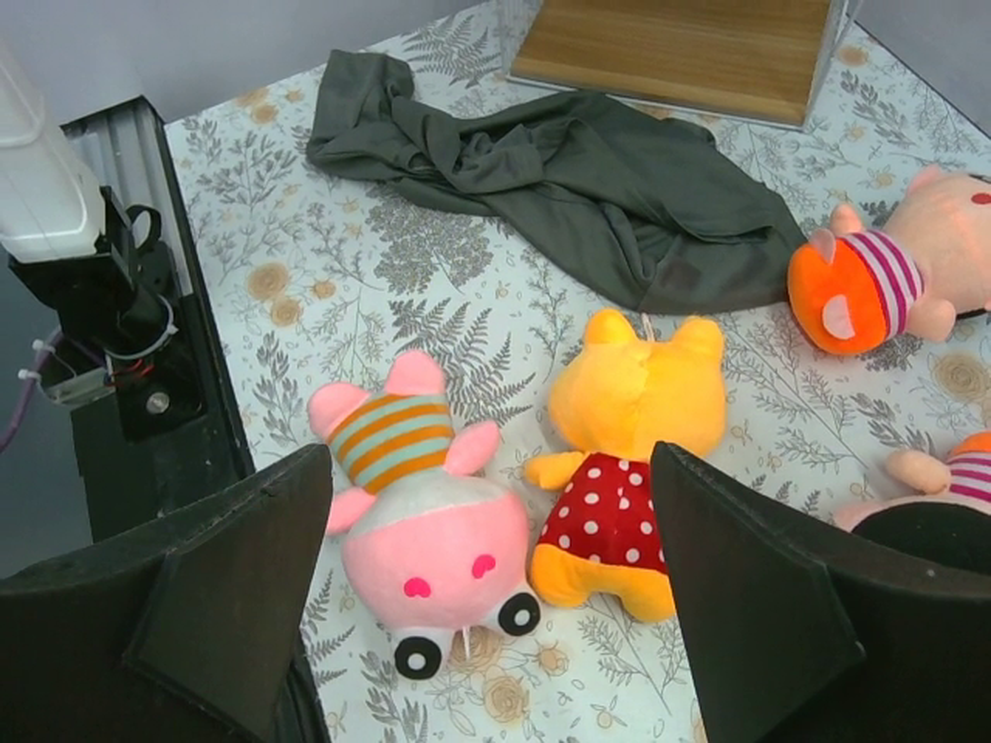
Is there more horizontal room between the striped shirt located at <892, 270> and the right edge of the photo than between it and the left edge?
no
Poking the striped shirt located at <892, 270> so it moves away from the image's vertical centre line: left or right side?
left
